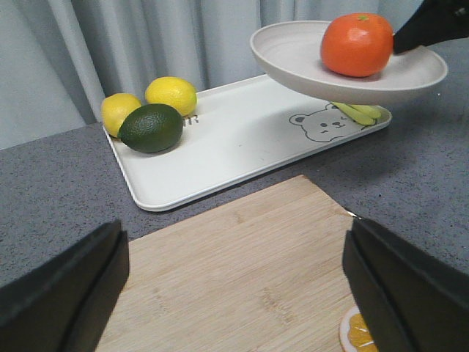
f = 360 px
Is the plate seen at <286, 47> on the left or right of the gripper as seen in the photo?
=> right
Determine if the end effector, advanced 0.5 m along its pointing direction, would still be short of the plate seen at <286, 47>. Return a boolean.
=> False
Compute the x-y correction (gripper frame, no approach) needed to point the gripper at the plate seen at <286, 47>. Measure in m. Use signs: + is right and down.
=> (0.070, -0.046)
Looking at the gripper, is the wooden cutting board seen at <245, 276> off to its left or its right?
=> right
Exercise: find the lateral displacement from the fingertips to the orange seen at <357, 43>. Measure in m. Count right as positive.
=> 0.122
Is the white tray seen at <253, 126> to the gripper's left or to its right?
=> right
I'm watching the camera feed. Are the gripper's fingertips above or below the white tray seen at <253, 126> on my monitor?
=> Below
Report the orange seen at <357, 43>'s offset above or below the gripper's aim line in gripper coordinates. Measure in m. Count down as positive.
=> -0.055
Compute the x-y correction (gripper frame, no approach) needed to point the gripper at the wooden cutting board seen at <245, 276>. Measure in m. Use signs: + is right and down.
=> (0.011, 0.127)
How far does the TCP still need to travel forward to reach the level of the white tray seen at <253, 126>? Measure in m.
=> 0.434
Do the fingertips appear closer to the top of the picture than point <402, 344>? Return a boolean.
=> True
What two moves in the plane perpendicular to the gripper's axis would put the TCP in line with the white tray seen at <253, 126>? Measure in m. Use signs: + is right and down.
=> (0.034, 0.071)
